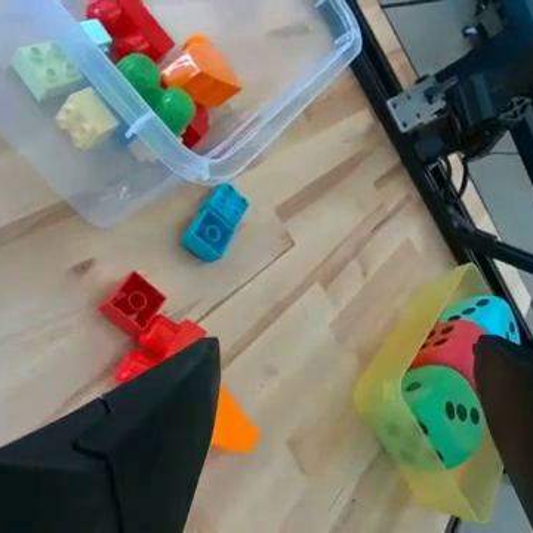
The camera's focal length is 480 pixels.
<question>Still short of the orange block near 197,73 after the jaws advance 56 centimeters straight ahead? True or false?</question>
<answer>False</answer>
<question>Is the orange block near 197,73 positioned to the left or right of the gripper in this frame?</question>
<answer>Left</answer>
